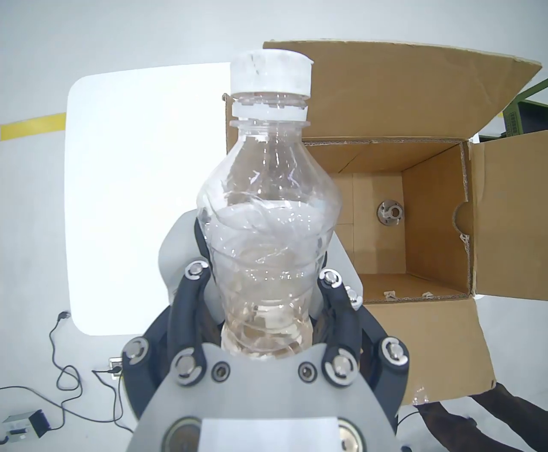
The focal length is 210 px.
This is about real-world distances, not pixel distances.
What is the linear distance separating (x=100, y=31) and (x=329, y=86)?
1644mm

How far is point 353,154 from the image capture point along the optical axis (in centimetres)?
35.5

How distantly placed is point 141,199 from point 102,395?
3.966 feet

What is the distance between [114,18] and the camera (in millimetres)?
1048

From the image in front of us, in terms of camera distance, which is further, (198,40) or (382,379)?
(198,40)

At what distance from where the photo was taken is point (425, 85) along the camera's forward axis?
0.666 feet

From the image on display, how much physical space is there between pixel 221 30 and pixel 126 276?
4.487 feet

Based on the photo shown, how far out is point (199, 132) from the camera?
1.465ft

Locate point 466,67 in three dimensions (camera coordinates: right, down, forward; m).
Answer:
(0.206, -0.165, 0.184)

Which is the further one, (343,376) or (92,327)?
(92,327)

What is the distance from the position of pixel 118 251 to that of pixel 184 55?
117.8 cm

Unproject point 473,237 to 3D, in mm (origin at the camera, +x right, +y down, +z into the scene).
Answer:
(321, 14, 296)

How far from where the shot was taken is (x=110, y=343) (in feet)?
3.222

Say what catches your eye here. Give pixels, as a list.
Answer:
- clear plastic bottle (264,221)

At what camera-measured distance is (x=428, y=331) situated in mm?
275

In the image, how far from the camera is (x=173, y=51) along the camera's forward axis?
105.4 centimetres

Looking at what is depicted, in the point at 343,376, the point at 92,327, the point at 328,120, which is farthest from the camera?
the point at 92,327

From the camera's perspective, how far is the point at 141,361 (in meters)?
0.069
